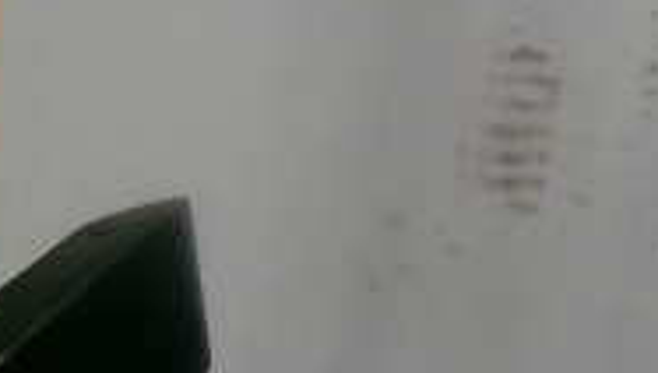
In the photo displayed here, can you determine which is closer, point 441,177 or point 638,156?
point 638,156

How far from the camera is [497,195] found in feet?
1.092

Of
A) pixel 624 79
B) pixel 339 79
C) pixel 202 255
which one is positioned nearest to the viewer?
pixel 624 79

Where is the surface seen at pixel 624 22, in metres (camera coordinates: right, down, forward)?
(0.124, -0.069, 0.308)

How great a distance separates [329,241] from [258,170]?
0.155 ft

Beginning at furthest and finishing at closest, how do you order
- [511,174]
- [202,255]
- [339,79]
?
[202,255] → [339,79] → [511,174]

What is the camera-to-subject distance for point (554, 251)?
0.326m

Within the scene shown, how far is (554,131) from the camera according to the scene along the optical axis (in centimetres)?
32.2

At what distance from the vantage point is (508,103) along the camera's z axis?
1.076 ft

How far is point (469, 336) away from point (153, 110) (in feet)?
0.611

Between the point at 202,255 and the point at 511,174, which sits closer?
the point at 511,174

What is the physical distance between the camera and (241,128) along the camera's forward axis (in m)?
0.374

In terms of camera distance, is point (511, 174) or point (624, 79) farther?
point (511, 174)

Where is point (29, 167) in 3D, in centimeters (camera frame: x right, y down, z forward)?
(-14.7, -0.9, 41.7)

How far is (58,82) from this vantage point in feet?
1.335

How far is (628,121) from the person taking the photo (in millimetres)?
310

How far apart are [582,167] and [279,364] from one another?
0.173 meters

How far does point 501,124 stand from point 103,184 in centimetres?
20.0

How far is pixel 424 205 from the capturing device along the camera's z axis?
1.133 ft

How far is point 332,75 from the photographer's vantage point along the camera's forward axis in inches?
14.01

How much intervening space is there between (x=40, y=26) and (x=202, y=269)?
0.144 metres

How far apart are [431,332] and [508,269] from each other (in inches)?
1.87

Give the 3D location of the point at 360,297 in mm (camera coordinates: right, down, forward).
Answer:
(16, 52, 360)
